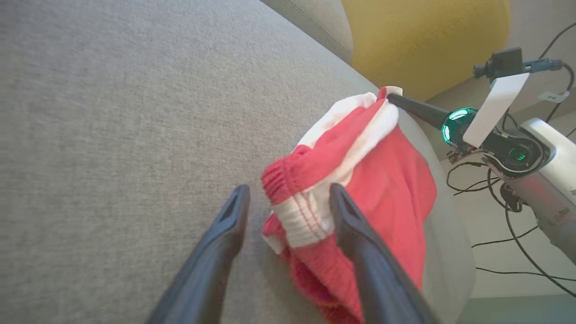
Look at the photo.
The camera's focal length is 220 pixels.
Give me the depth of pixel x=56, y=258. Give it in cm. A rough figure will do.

7

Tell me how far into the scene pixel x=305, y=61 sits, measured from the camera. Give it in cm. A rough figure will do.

26

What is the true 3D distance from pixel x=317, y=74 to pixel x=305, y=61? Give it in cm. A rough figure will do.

2

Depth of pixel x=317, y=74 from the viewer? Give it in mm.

263

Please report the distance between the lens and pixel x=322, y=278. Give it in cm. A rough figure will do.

10

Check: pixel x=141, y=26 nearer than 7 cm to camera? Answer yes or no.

No.

